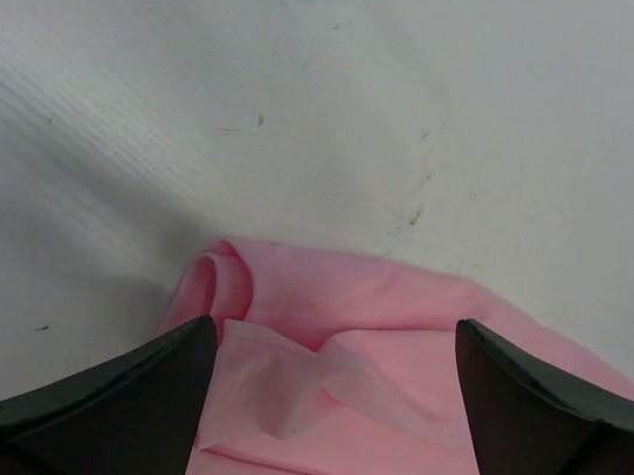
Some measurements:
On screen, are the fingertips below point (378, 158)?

Yes.

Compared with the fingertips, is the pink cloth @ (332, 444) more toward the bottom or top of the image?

Bottom.

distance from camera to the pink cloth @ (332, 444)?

Roughly 242 mm.

